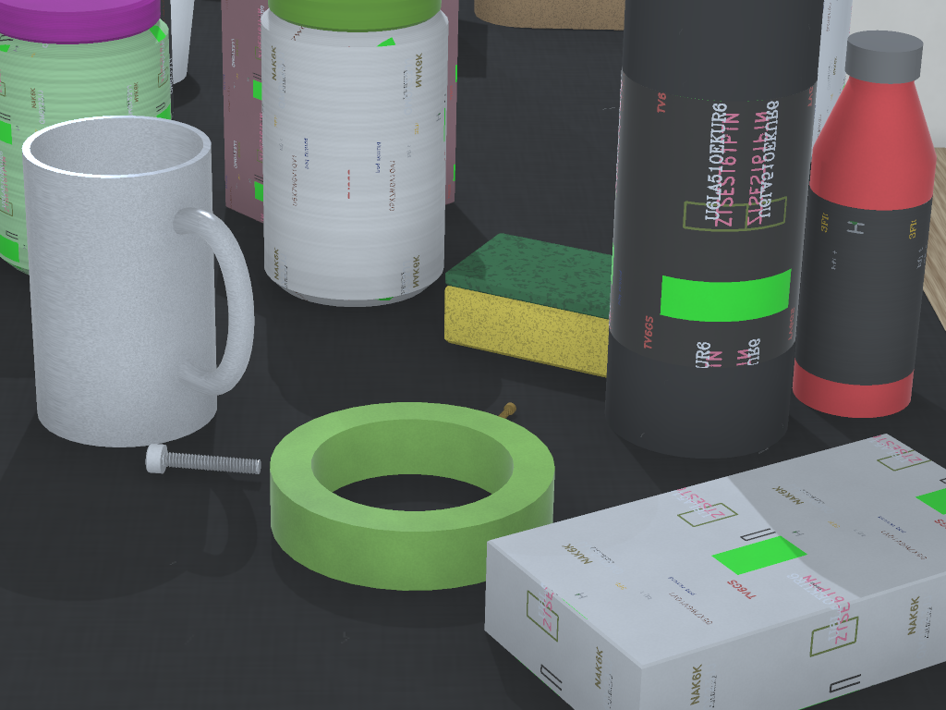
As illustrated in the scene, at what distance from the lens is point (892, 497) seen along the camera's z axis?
854 mm

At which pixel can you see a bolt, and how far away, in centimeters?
[195, 461], 93.3 centimeters

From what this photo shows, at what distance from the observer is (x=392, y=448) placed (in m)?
0.937

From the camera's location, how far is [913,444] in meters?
0.977

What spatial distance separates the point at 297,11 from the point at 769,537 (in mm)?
351

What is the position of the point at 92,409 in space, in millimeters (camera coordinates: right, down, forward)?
(-151, 21, 952)

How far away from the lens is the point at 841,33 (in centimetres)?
126.0

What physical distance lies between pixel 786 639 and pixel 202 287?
29.9 centimetres

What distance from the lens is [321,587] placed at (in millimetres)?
860

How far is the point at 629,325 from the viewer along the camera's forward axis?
95.5 centimetres

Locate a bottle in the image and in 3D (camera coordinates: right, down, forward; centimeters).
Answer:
[867, 236], at (15.9, -4.8, 96.5)

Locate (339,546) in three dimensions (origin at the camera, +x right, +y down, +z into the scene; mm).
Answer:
(-48, 69, 859)

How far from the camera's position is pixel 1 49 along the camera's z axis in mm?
1072

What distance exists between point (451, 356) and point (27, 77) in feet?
0.747

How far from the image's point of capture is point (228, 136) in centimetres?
118.6

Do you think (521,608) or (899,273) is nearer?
(521,608)

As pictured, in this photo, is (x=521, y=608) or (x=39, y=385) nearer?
(x=521, y=608)

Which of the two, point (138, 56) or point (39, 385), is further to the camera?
point (138, 56)

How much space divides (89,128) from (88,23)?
104 millimetres
